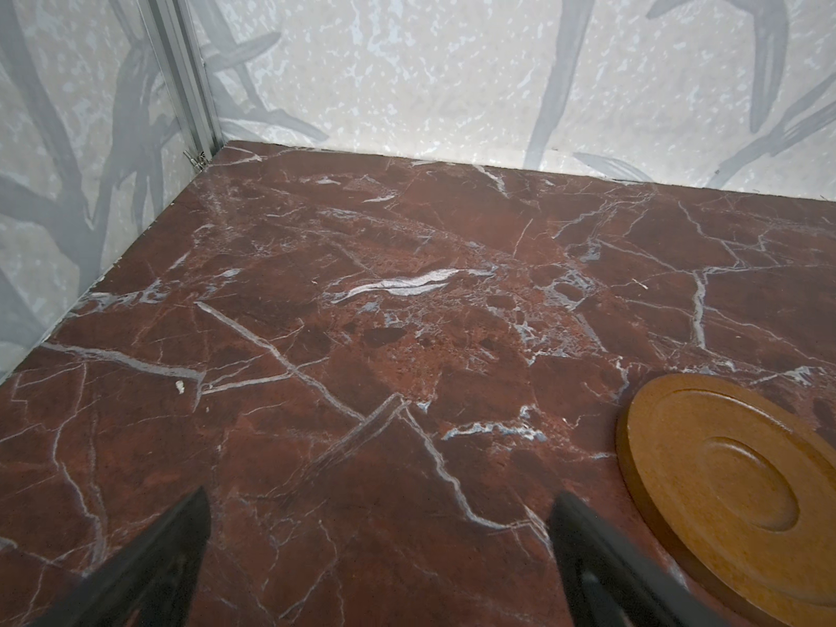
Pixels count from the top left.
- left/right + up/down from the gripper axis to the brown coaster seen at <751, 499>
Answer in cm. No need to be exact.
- 18 cm right; 6 cm down.
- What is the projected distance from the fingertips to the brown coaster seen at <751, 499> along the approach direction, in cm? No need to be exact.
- About 5 cm.
